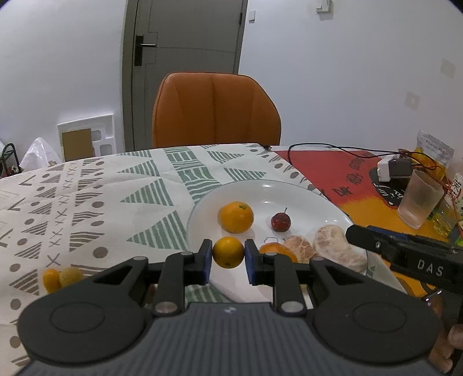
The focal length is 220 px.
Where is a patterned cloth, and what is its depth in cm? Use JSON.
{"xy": [90, 214], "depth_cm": 25.1}
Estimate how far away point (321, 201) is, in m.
0.28
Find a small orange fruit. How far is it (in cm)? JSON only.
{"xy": [235, 216], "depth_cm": 24.6}
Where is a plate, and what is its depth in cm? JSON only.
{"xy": [309, 212], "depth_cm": 28.5}
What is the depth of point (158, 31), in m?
1.12
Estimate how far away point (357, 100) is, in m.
0.71
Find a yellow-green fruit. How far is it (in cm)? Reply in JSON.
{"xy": [69, 274], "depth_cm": 15.6}
